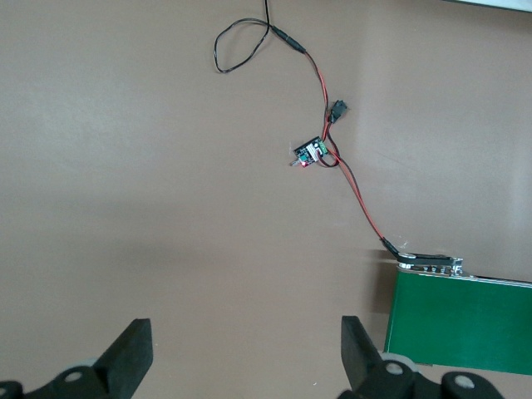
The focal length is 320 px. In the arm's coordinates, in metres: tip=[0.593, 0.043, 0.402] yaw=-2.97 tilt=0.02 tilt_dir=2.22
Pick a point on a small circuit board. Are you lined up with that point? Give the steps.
Small circuit board: pixel (309, 154)
Spot straight below the gripper: (261, 214)
Gap right in the image ≈ 0.085 m
Gap up in the image ≈ 0.105 m
Image right, in the arm's axes = (cos(yaw), sin(yaw)) = (cos(-2.97), sin(-2.97)) = (-0.985, -0.171)
Image up, in the arm's axes = (-sin(yaw), cos(yaw)) = (0.171, -0.985)
Move = gap right · image right + gap up · image up = 0.085 · (-0.985, -0.171) + 0.105 · (0.171, -0.985) = (-0.066, -0.118) m
Goal = tip + move = (0.593, 0.043) + (-0.066, -0.118) = (0.527, -0.075) m
Length of the move = √((-0.066)² + (-0.118)²) = 0.135 m
Lined up (within 0.02 m)? 0.135 ≥ 0.02, so no
